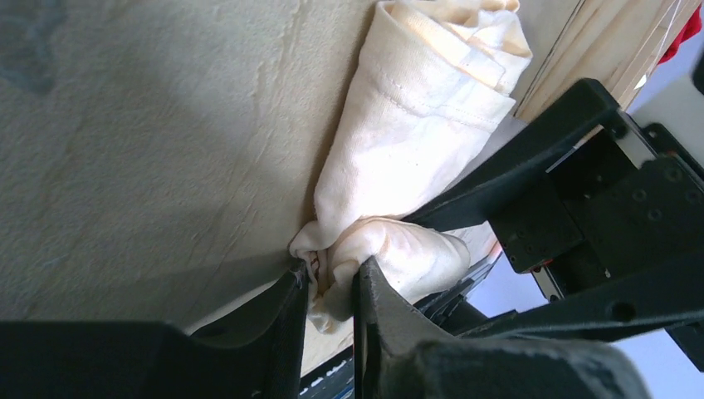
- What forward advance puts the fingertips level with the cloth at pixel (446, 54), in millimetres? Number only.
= 28
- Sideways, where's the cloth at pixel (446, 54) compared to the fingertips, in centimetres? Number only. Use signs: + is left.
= -3.6
